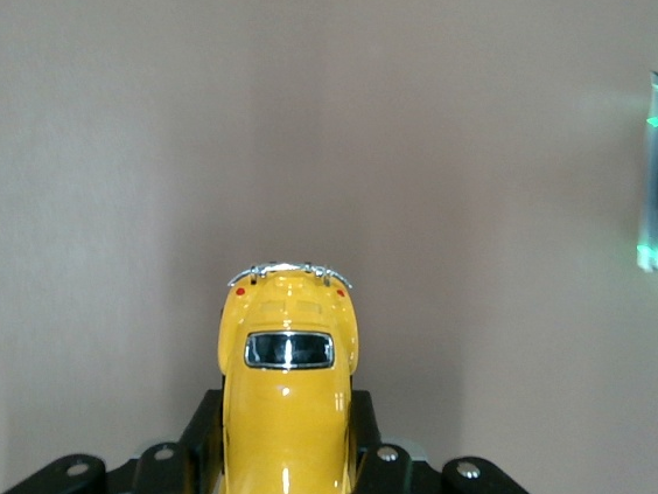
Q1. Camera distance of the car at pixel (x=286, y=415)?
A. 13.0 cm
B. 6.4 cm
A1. A

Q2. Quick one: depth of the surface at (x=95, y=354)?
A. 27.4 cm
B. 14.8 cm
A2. A

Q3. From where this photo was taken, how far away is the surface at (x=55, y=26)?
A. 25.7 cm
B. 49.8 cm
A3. A

